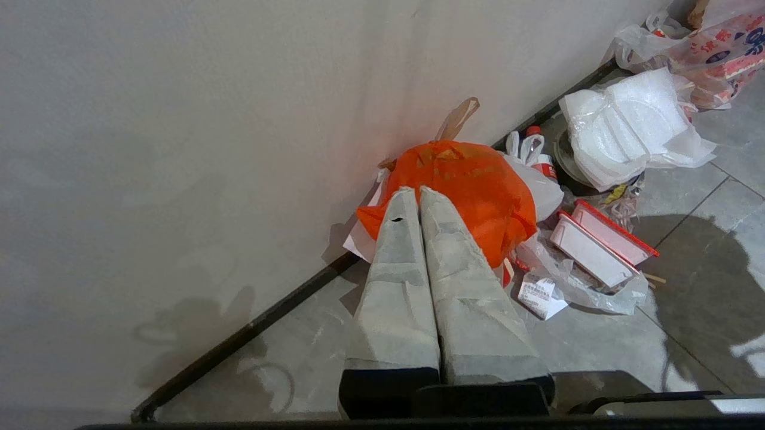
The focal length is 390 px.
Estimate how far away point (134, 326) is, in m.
0.491
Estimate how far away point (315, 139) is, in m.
0.455
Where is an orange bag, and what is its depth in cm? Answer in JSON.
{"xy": [463, 169], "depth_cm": 52.9}
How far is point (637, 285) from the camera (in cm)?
70.3
